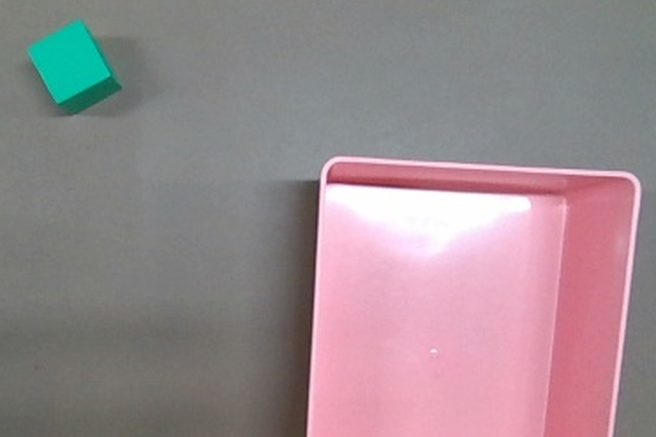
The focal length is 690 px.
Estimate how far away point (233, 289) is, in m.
0.604
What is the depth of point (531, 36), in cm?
57.9
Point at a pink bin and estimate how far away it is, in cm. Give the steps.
Position in the image: (475, 281)
Edge pixels: (312, 362), (617, 379)
Span in the image = sqrt((617 - 312)^2 + (379 - 362)^2) = 305 px
Physical span: about 24.9 cm
Depth = focal length * physical span / span in the image = 690 * 24.9 / 305 = 56.3 cm
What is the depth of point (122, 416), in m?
0.618
